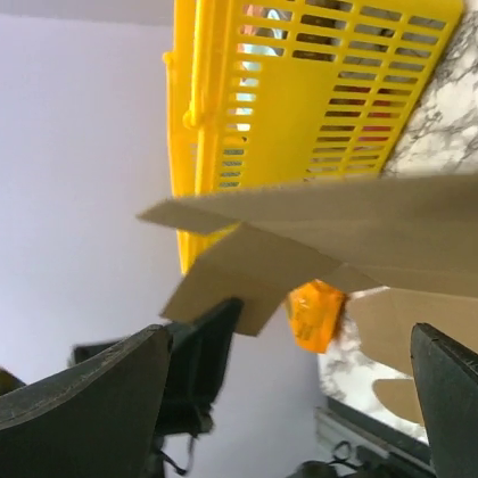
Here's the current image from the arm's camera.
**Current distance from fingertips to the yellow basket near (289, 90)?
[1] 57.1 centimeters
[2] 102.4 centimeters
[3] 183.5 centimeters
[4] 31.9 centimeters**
4

